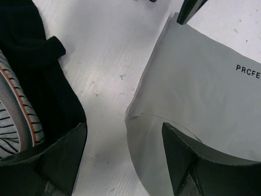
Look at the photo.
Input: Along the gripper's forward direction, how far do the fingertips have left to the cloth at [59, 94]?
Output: 17 millimetres.
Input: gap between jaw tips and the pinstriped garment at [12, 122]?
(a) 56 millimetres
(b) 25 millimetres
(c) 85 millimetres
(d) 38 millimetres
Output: c
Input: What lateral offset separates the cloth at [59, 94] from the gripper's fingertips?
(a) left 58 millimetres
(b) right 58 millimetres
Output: a
